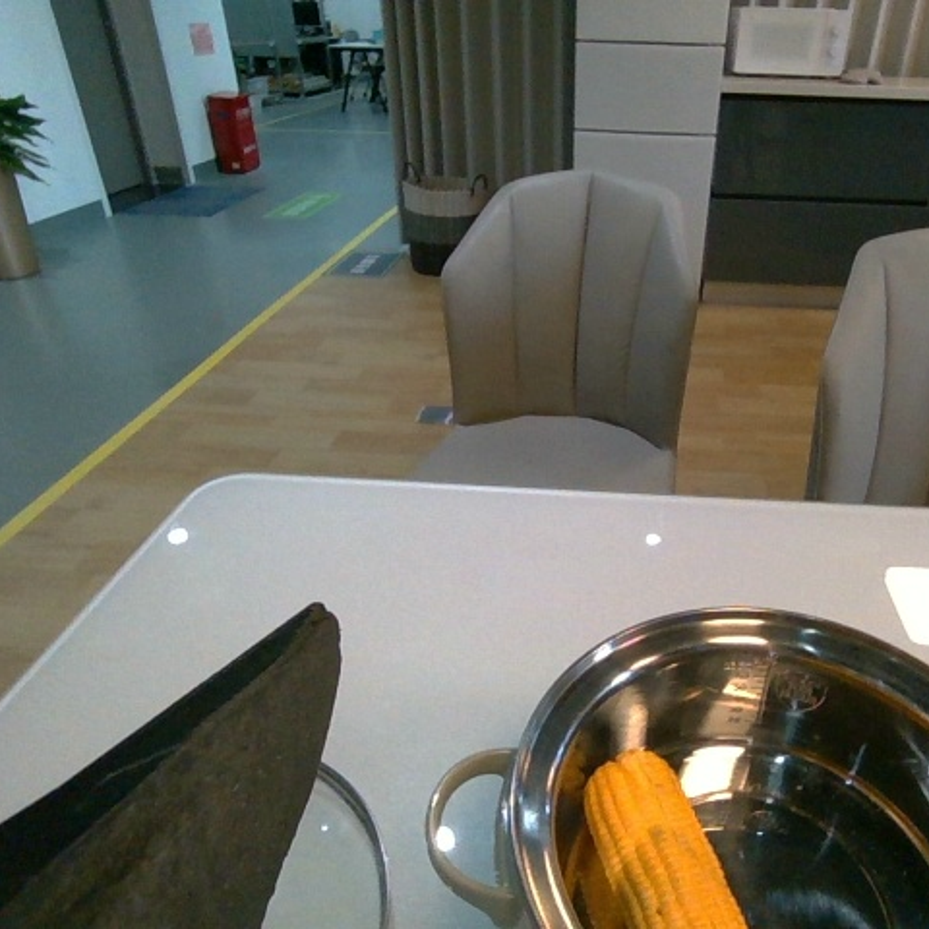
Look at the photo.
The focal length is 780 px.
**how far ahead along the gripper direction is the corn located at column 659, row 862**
About 12.8 cm.

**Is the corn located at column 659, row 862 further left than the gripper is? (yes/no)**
no

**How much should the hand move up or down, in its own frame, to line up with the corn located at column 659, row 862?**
Down: 24.3 cm.

